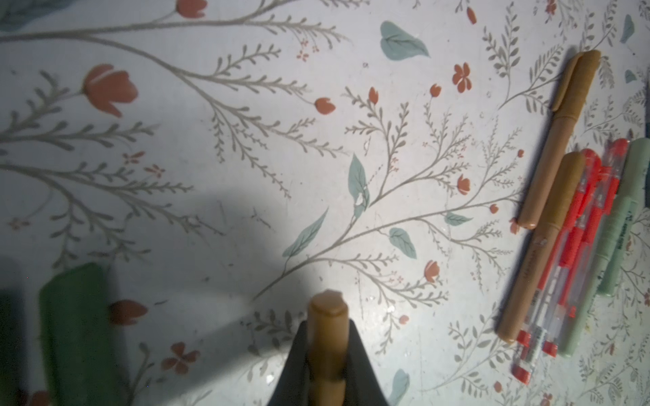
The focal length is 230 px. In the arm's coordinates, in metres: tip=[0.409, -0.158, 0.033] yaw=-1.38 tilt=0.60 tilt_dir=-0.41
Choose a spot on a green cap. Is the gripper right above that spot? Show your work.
Green cap: pixel (72, 326)
Going straight down, the gripper lands at: (315, 317)
Offset right in the picture ≈ -0.081 m
Offset up in the picture ≈ 0.016 m (measured parallel to the ground, though from here the point appears below the landing spot)
Picture right, in the arm's axes = (cos(yaw), sin(yaw)) = (cos(-1.38), sin(-1.38)) = (0.190, -0.982)
Picture up, in the arm's axes = (-sin(yaw), cos(yaw)) = (0.982, 0.190)
Move = offset right × picture right + offset up × picture up = -0.081 × (0.190, -0.982) + 0.016 × (0.982, 0.190) = (0.000, 0.083) m
Goal = tip + move = (0.409, -0.158) + (0.000, 0.083) = (0.409, -0.075) m
Length of the move = √(0.000² + 0.083²) = 0.083 m
Lined up (within 0.02 m)? 0.083 ≥ 0.02, so no
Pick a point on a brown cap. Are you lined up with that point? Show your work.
Brown cap: pixel (327, 309)
Going straight down, the gripper lands at: (315, 317)
Offset right in the picture ≈ -0.008 m (measured parallel to the ground, though from here the point appears right of the landing spot)
Offset up in the picture ≈ 0.020 m
Picture right, in the arm's axes = (cos(yaw), sin(yaw)) = (cos(-1.38), sin(-1.38)) = (0.190, -0.982)
Picture up, in the arm's axes = (-sin(yaw), cos(yaw)) = (0.982, 0.190)
Move = offset right × picture right + offset up × picture up = -0.008 × (0.190, -0.982) + 0.020 × (0.982, 0.190) = (0.018, 0.012) m
Goal = tip + move = (0.409, -0.158) + (0.018, 0.012) = (0.427, -0.146) m
Length of the move = √(0.018² + 0.012²) = 0.022 m
Lined up (within 0.02 m)? 0.022 ≥ 0.02, so no
